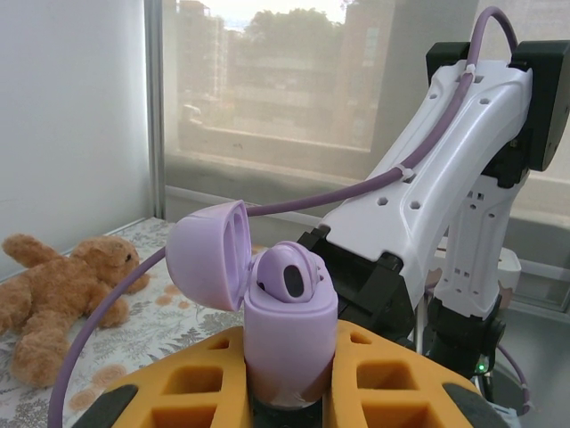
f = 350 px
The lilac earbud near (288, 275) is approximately 1.3 cm in width.
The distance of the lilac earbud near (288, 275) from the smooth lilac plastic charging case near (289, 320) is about 0.9 cm.
